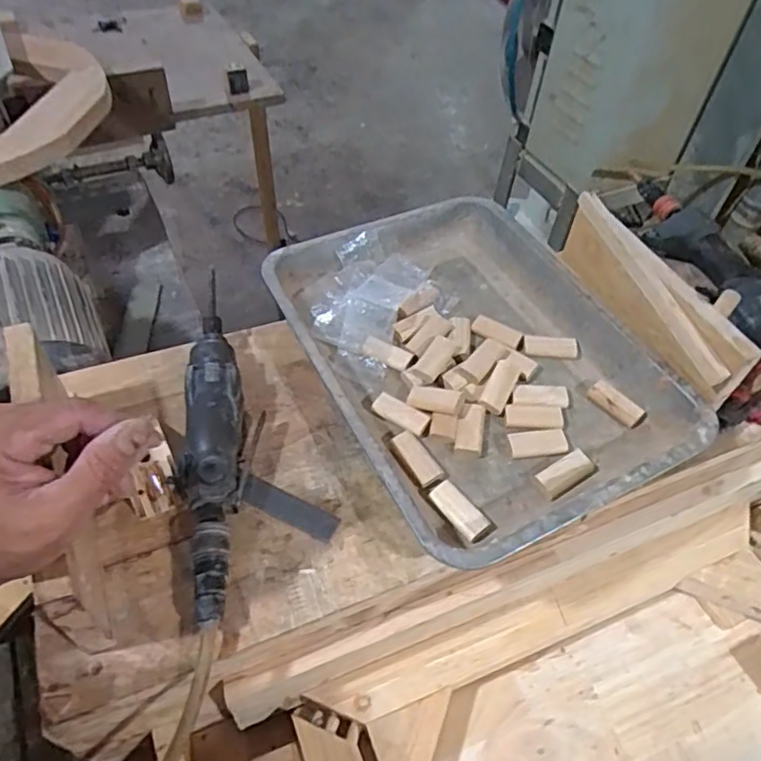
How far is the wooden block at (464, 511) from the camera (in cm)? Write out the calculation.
Endpoints: (434, 486), (483, 537)
Physical size: about 5.9 cm
Apparent size = sqrt((483 - 434)^2 + (537 - 486)^2) = 71 px
Focal length: about 610 px
Depth = focal length * physical size / apparent size = 610 * 5.9 / 71 = 50.7 cm
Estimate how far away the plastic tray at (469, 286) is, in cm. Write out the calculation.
Endpoints: (399, 214), (580, 518)
Physical size: about 34.4 cm
Apparent size = sqrt((580 - 399)^2 + (518 - 214)^2) = 354 px
Depth = focal length * physical size / apparent size = 610 * 34.4 / 354 = 59.3 cm
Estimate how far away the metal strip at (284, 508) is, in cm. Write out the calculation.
Endpoints: (243, 487), (335, 531)
Physical size: about 8.4 cm
Apparent size = sqrt((335 - 243)^2 + (531 - 487)^2) = 102 px
Depth = focal length * physical size / apparent size = 610 * 8.4 / 102 = 50.2 cm
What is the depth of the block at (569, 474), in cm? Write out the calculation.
Endpoints: (542, 489), (589, 458)
Physical size: about 4.9 cm
Apparent size = sqrt((589 - 542)^2 + (489 - 458)^2) = 56 px
Depth = focal length * physical size / apparent size = 610 * 4.9 / 56 = 53.4 cm
